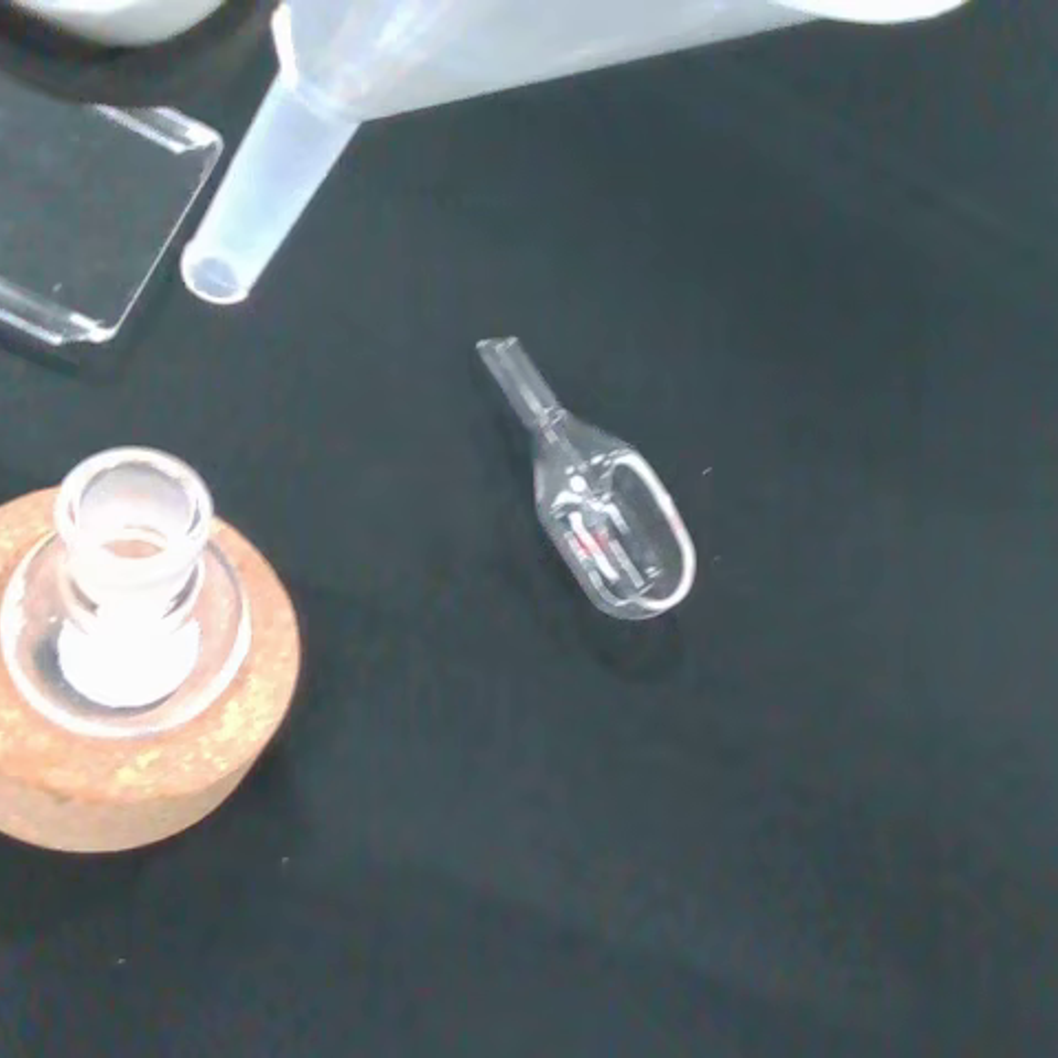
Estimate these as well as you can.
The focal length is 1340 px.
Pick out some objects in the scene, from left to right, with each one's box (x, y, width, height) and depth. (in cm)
round-bottom glass flask: [0, 447, 251, 289]; 28.2 cm
clear glass scoop: [478, 337, 219, 282]; 41.4 cm

